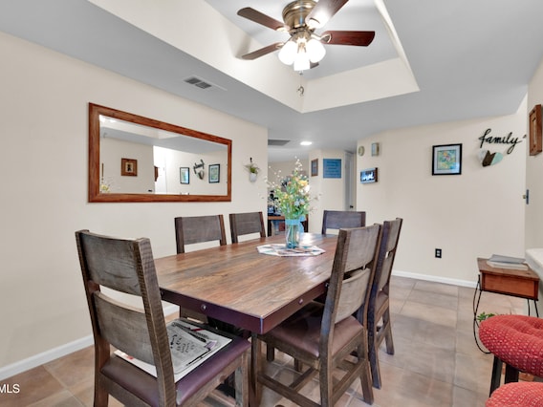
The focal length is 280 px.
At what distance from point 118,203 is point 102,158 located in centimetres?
39

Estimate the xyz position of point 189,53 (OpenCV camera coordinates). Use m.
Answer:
(-0.59, -1.09, 1.97)

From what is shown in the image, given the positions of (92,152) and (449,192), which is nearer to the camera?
(92,152)

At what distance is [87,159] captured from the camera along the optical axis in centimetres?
207

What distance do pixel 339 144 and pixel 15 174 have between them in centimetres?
476

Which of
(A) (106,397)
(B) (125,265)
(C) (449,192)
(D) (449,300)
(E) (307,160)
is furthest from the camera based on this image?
(E) (307,160)

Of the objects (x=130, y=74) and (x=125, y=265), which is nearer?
(x=125, y=265)

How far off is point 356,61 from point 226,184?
1947mm

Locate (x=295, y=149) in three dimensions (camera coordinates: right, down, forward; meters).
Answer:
(0.52, -1.18, 6.06)

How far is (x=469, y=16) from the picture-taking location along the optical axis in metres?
1.69

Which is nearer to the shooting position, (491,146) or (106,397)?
(106,397)

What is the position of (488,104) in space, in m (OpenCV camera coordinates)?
(2.35, -1.08, 3.13)

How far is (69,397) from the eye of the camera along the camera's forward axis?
1518mm

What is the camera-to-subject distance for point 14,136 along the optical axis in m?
1.71

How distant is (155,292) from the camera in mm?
794

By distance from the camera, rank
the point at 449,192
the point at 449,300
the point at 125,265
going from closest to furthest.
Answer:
the point at 125,265, the point at 449,300, the point at 449,192

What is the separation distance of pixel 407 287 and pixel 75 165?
3.84 m

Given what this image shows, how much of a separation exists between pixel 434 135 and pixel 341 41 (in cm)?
265

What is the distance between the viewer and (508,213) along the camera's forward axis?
11.5 ft

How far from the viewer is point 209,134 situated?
3.14 meters

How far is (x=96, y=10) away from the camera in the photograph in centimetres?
151

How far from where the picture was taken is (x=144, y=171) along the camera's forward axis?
99.2 inches

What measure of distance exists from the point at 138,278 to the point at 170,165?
83.9 inches
